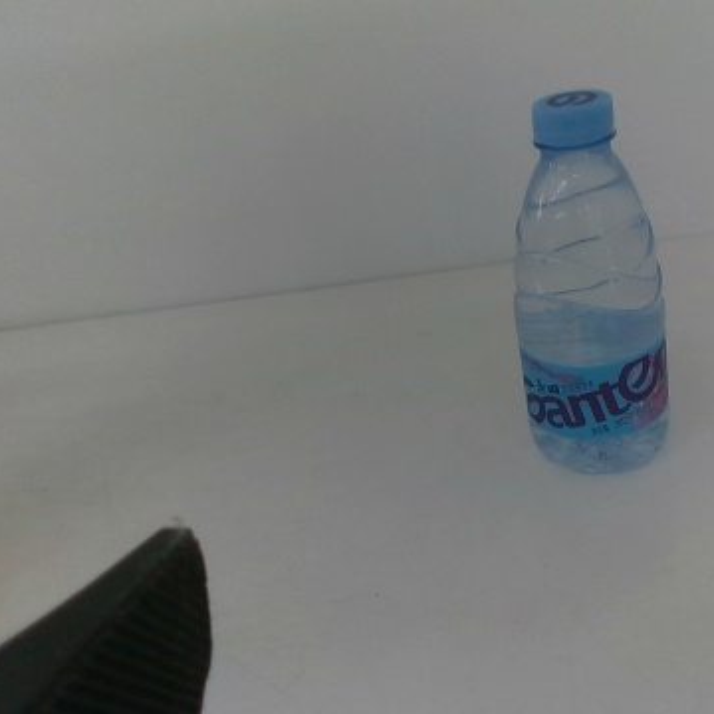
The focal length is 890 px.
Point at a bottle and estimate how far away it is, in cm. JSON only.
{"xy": [588, 270], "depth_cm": 36.5}
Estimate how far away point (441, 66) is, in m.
0.567
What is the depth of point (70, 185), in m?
0.615
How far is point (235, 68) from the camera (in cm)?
57.2
